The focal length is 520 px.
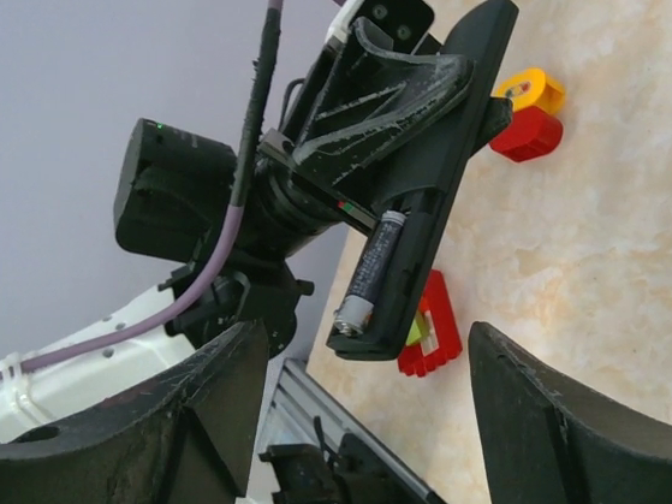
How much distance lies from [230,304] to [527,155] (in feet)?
1.06

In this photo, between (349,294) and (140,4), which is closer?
(349,294)

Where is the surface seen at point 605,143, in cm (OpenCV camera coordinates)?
(23.0, -9.3, 42.7)

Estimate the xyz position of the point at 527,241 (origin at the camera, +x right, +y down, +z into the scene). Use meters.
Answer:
(0.179, -0.010, 0.474)

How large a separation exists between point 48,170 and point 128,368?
1.302ft

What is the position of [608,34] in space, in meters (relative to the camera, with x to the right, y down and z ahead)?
(0.246, -0.196, 0.450)

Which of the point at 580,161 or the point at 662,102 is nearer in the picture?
the point at 662,102

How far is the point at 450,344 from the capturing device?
50.9cm

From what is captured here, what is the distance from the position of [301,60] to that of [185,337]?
51.8 cm

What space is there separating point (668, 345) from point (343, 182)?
27.9 cm

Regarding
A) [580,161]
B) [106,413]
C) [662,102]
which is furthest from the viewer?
[580,161]

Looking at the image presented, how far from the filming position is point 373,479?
0.54 meters

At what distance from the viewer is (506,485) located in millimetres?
103

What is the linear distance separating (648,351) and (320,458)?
0.31m

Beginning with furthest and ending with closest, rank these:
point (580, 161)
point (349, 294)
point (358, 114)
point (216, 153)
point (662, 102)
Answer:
point (580, 161) > point (662, 102) > point (216, 153) > point (358, 114) > point (349, 294)

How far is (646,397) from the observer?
0.35m

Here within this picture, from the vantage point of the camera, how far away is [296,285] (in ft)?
1.08

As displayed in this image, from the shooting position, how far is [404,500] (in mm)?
518

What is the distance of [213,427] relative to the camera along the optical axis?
102 mm

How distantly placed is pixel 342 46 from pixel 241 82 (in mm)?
459

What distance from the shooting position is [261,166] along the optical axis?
0.29 metres

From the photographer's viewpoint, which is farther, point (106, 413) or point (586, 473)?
point (106, 413)

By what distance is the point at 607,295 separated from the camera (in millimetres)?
394
